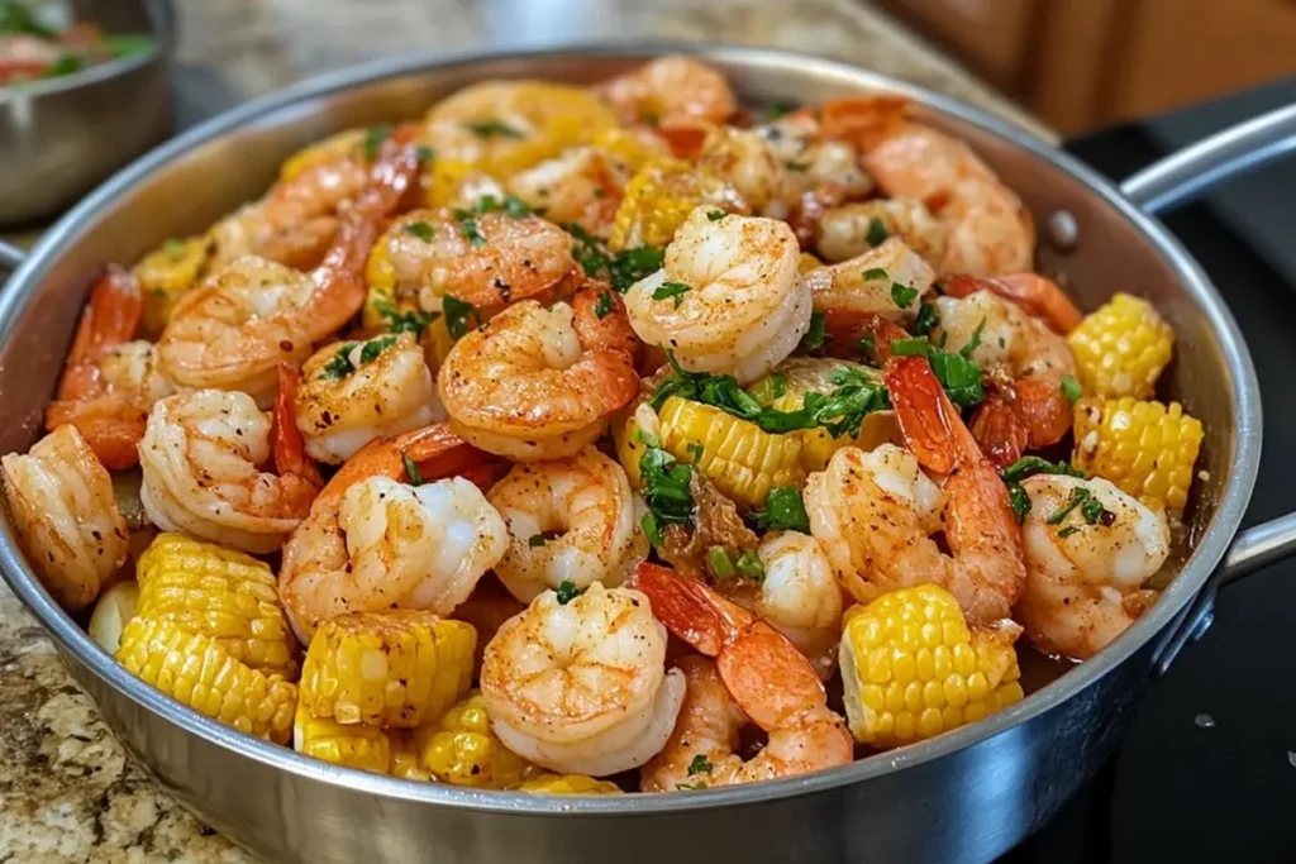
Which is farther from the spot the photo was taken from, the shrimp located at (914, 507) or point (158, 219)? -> point (158, 219)
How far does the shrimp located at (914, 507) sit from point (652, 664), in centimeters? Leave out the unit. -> 8.0
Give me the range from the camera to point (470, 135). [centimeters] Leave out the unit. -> 63.1
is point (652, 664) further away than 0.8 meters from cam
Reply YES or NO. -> NO
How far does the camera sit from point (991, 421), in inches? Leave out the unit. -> 20.8
